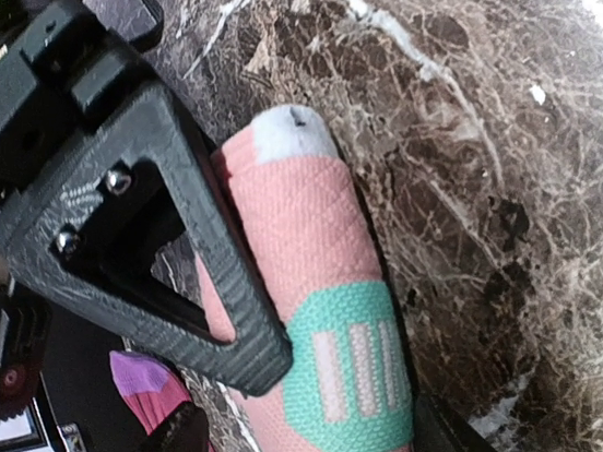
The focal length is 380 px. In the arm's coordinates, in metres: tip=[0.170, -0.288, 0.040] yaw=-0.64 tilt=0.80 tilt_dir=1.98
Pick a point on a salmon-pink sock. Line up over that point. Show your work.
Salmon-pink sock: at (334, 420)
Where the gripper would land: (311, 418)
Offset right in the picture ≈ 0.012 m
Offset up in the picture ≈ 0.008 m
Picture right, in the arm's axes = (cos(yaw), sin(yaw)) = (cos(-0.64), sin(-0.64)) = (0.802, -0.597)
Picture up, in the arm's axes = (-sin(yaw), cos(yaw)) = (0.597, 0.802)
Move = offset right · picture right + offset up · picture up = 0.012 · (0.802, -0.597) + 0.008 · (0.597, 0.802) = (0.014, -0.001) m
New position = tip + move = (0.170, -0.288) + (0.014, -0.001) = (0.184, -0.289) m
Distance to move = √(0.014² + (-0.001)²) = 0.014 m
Lined up to begin with (within 0.02 m)? 0.014 < 0.02, so yes
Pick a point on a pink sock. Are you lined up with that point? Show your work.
Pink sock: at (152, 392)
Where the gripper would land: (311, 418)
Offset right in the picture ≈ -0.167 m
Offset up in the picture ≈ -0.070 m (measured in the arm's xy plane; from this camera angle, the point appears above the landing spot)
Picture right, in the arm's axes = (cos(yaw), sin(yaw)) = (cos(-0.64), sin(-0.64)) = (0.802, -0.597)
Picture up, in the arm's axes = (-sin(yaw), cos(yaw)) = (0.597, 0.802)
Move = offset right · picture right + offset up · picture up = -0.167 · (0.802, -0.597) + (-0.070) · (0.597, 0.802) = (-0.176, 0.044) m
New position = tip + move = (0.170, -0.288) + (-0.176, 0.044) = (-0.006, -0.244) m
Distance to move = √((-0.176)² + 0.044²) = 0.181 m
Lined up (within 0.02 m)? 0.181 ≥ 0.02, so no
